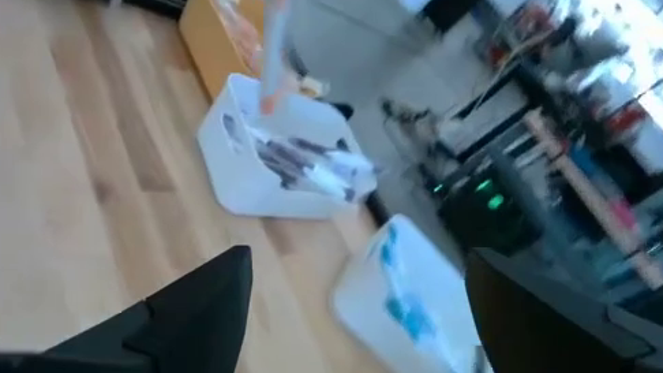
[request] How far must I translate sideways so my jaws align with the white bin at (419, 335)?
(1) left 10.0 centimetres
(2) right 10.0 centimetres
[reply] 2
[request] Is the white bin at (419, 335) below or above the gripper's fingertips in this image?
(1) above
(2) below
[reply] 2
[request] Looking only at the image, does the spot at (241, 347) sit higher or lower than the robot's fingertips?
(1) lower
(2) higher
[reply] 1
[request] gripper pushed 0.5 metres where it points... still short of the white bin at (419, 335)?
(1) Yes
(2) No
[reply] 2
